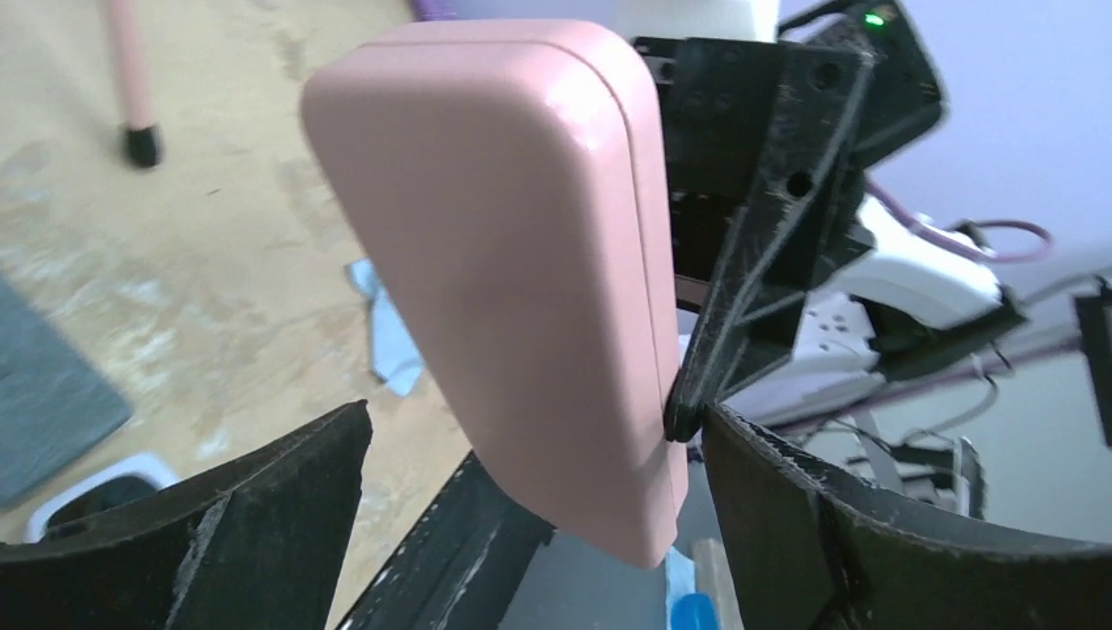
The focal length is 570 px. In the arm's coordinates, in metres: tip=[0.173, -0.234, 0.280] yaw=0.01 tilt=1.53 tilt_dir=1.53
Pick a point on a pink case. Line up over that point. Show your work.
Pink case: at (484, 121)
Going straight down, the gripper lands at: (117, 572)
Offset right in the picture ≈ -0.066 m (as if seen from straight overhead; perspective puts the point's pixel right of the landing spot)
Offset up in the picture ≈ 0.011 m
Picture right, in the arm's axes = (cos(yaw), sin(yaw)) = (cos(0.01), sin(0.01)) = (1.000, 0.010)
Picture up, in the arm's axes = (-sin(yaw), cos(yaw)) = (-0.010, 1.000)
Move = offset right × picture right + offset up × picture up = -0.066 × (1.000, 0.010) + 0.011 × (-0.010, 1.000) = (-0.066, 0.010) m
Target = tip + move = (0.173, -0.234) + (-0.066, 0.010) = (0.107, -0.224) m
Length of the move = √((-0.066)² + 0.010²) = 0.067 m
Lined up to begin with (within 0.02 m)? 0.067 ≥ 0.02, so no
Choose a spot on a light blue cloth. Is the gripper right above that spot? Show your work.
Light blue cloth: at (395, 355)
Going straight down, the gripper lands at: (117, 572)
Offset right in the picture ≈ 0.128 m
Offset up in the picture ≈ 0.200 m
Picture right, in the arm's axes = (cos(yaw), sin(yaw)) = (cos(0.01), sin(0.01)) = (1.000, 0.010)
Picture up, in the arm's axes = (-sin(yaw), cos(yaw)) = (-0.010, 1.000)
Move = offset right × picture right + offset up × picture up = 0.128 × (1.000, 0.010) + 0.200 × (-0.010, 1.000) = (0.126, 0.201) m
Target = tip + move = (0.173, -0.234) + (0.126, 0.201) = (0.299, -0.033) m
Length of the move = √(0.126² + 0.201²) = 0.237 m
Lined up (within 0.02 m)? 0.237 ≥ 0.02, so no
